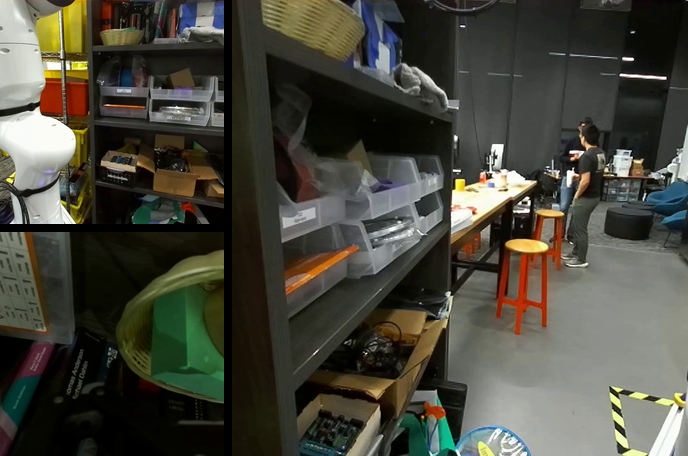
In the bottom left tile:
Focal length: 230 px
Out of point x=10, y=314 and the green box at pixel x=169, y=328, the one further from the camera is point x=10, y=314.
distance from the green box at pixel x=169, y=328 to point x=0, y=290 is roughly fourteen centimetres
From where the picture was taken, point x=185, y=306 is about sixteen centimetres away.
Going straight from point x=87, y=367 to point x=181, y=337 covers thirteen centimetres.
